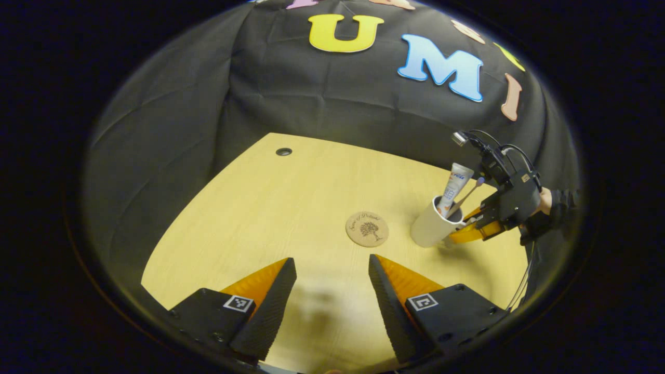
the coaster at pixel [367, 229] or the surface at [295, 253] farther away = The coaster at pixel [367, 229]
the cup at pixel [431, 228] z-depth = 301 millimetres
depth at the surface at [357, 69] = 489 millimetres
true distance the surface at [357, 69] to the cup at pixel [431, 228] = 670 millimetres
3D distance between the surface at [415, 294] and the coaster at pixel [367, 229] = 299 millimetres
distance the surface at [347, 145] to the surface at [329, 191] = 351 millimetres
